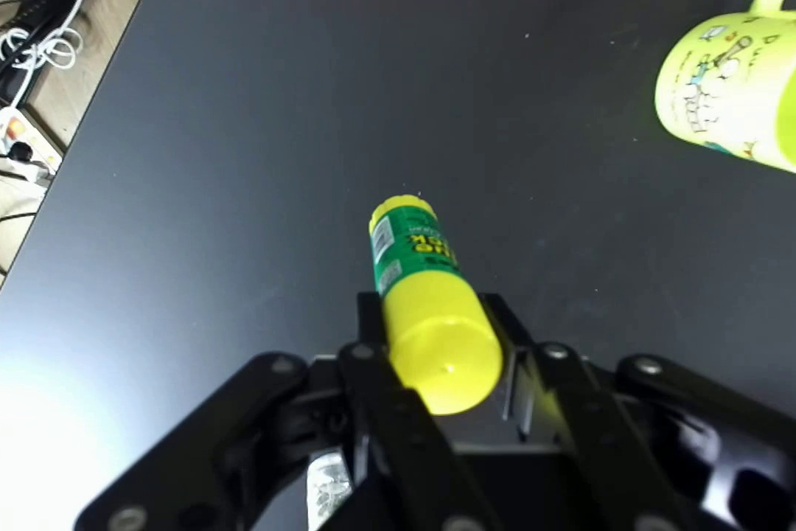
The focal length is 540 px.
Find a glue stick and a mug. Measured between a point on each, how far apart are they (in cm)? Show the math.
Glue stick: at (441, 336), depth ≈ 13.8 cm
Mug: at (730, 83), depth ≈ 31.3 cm
Difference in the image plane ≈ 23.7 cm
Depth difference = 31.3 - 13.8 = 17.5 cm
Distance = sqrt(difference in the image plane^2 + depth difference^2) = sqrt(23.7^2 + 17.5^2) = 29.5 cm
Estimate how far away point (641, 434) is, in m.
0.116
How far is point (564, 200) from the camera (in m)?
0.402
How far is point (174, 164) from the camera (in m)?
0.358
